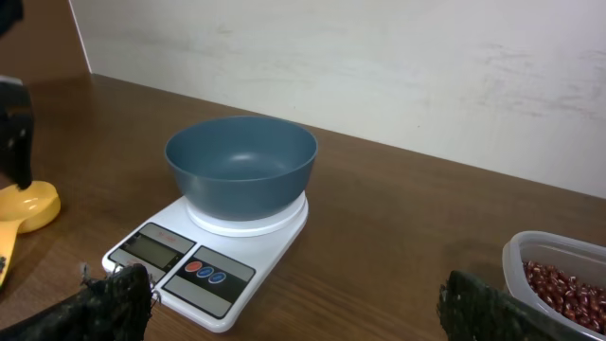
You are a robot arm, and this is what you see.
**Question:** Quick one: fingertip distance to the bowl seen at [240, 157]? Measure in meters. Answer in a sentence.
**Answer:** The straight-line distance between the gripper tips and the bowl seen at [240, 157] is 0.343 m.

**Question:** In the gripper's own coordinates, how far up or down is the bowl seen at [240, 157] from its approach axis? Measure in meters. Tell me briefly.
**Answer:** Move the gripper 0.089 m down.

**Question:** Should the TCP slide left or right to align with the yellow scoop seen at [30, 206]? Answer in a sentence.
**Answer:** The side of the gripper that the yellow scoop seen at [30, 206] is on is the left.

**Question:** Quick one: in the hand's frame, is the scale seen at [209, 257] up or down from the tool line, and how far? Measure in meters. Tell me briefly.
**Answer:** The gripper should go 0.134 m down.

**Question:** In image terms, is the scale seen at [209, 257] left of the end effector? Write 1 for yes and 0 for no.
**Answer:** 1

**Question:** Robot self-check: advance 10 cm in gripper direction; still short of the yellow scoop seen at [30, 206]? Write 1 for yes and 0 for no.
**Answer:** 1

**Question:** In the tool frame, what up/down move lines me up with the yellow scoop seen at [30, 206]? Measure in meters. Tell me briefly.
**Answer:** It's 0.117 m down.

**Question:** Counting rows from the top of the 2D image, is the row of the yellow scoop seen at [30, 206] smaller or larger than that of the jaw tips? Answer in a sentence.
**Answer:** The row number is smaller for the yellow scoop seen at [30, 206].

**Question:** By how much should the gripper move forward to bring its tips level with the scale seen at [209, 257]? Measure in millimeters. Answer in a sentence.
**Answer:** In the gripper's forward direction, the gap from the tips to the scale seen at [209, 257] measures 168 mm.

